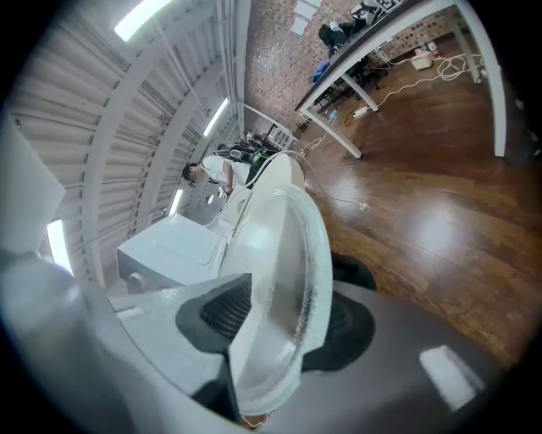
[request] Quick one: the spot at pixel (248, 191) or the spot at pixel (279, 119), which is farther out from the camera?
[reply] the spot at pixel (279, 119)
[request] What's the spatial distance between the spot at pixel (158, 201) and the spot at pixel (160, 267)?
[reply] about 397.9 cm
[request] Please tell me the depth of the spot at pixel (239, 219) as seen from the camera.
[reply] about 53.0 cm
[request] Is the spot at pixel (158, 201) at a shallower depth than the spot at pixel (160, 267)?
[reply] no
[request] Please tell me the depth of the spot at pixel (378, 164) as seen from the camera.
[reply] about 76.4 cm
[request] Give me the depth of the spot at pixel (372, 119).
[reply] about 92.2 cm
